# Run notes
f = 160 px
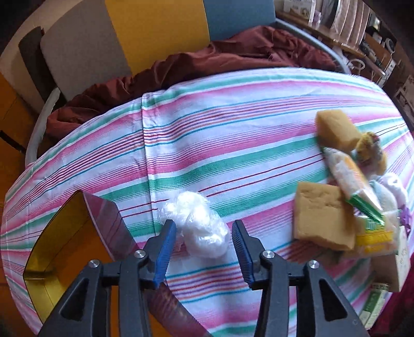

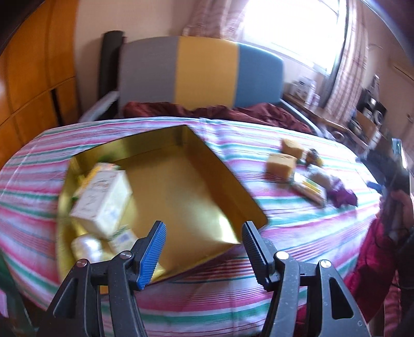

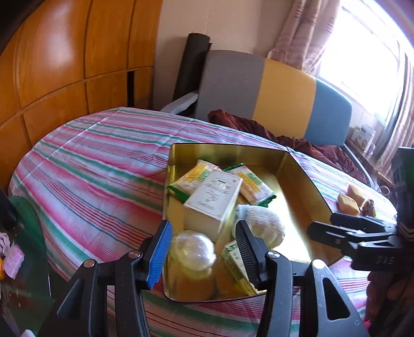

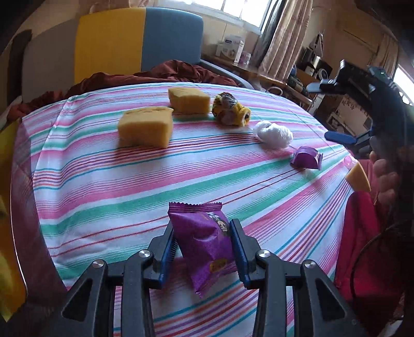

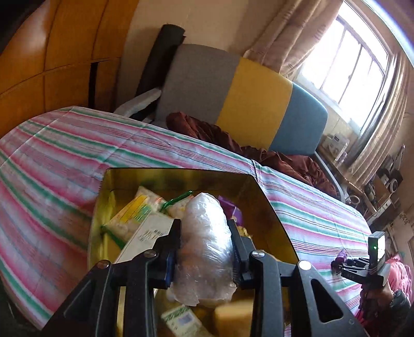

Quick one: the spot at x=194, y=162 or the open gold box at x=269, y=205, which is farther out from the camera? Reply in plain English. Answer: The spot at x=194, y=162 sits farther back.
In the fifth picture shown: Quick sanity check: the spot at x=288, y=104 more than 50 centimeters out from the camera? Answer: Yes.
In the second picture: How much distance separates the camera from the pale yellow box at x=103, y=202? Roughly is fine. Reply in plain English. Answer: Around 18 centimeters.
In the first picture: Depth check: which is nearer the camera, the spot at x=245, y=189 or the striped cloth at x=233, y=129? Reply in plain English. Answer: The spot at x=245, y=189, by the look of it.
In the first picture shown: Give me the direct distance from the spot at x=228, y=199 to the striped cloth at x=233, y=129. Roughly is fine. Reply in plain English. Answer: Estimated: 8 centimeters.
